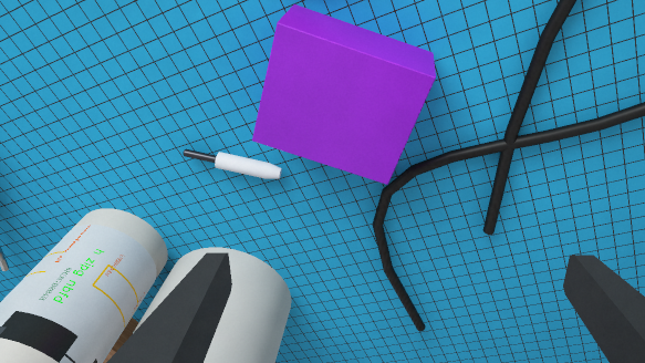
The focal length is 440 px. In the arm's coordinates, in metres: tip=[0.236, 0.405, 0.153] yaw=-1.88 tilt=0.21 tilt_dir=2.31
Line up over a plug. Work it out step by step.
Plug: at (238, 164)
Spot straight below the gripper: (404, 103)
Offset right in the image ~ -0.081 m
Offset up in the image ~ -0.049 m
Image right, in the arm's axes = (cos(yaw), sin(yaw)) = (cos(-1.88), sin(-1.88)) = (-0.304, -0.953)
Image up, in the arm's axes = (-sin(yaw), cos(yaw)) = (0.953, -0.304)
Move = offset right * image right + offset up * image up = -0.081 * (-0.304, -0.953) + (-0.049) * (0.953, -0.304) = (-0.022, 0.092) m
New position = tip + move = (0.236, 0.405) + (-0.022, 0.092) = (0.214, 0.497) m
Length of the move = sqrt((-0.022)**2 + 0.092**2) = 0.095 m
Lined up already (within 0.02 m)? 0.095 >= 0.02, so no
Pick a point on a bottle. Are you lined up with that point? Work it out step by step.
Bottle: at (82, 291)
Spot straight below the gripper: (404, 103)
Offset right in the image ~ -0.151 m
Offset up in the image ~ -0.098 m
Image right, in the arm's axes = (cos(yaw), sin(yaw)) = (cos(-1.88), sin(-1.88)) = (-0.304, -0.953)
Image up, in the arm's axes = (-sin(yaw), cos(yaw)) = (0.953, -0.304)
Move = offset right * image right + offset up * image up = -0.151 * (-0.304, -0.953) + (-0.098) * (0.953, -0.304) = (-0.047, 0.174) m
New position = tip + move = (0.236, 0.405) + (-0.047, 0.174) = (0.189, 0.579) m
Length of the move = sqrt((-0.047)**2 + 0.174**2) = 0.180 m
Lined up (within 0.02 m)? 0.180 >= 0.02, so no
